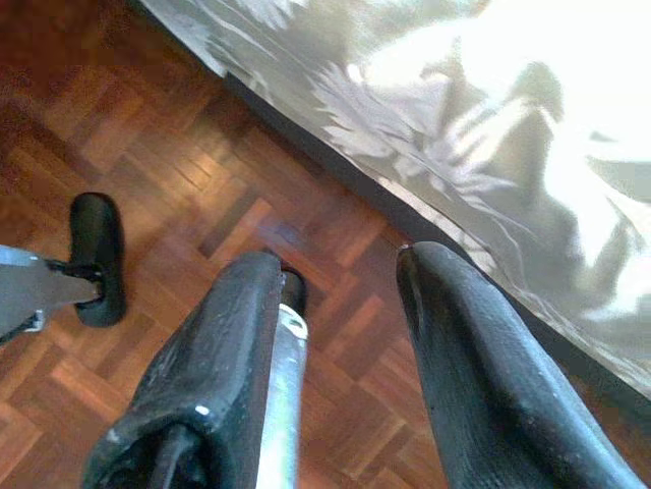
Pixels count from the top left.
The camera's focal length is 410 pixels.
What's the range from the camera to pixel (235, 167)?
About 63.8 centimetres.
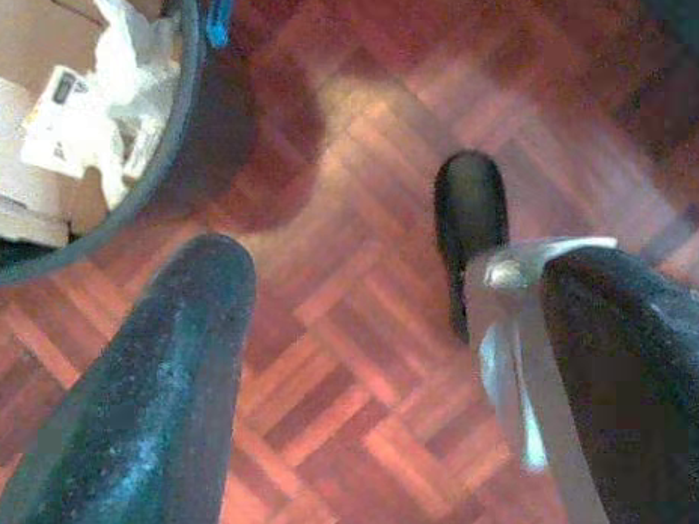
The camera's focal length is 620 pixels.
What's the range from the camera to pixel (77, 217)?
About 49.8 centimetres.
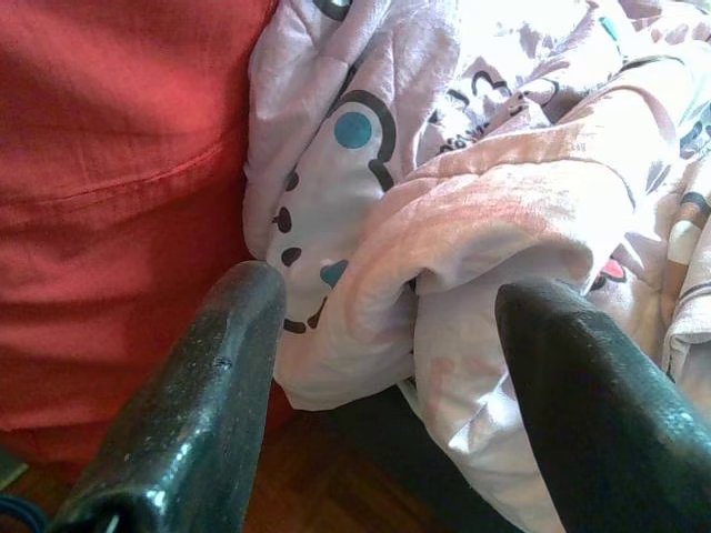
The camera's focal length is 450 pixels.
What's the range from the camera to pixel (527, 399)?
About 8.9 centimetres.
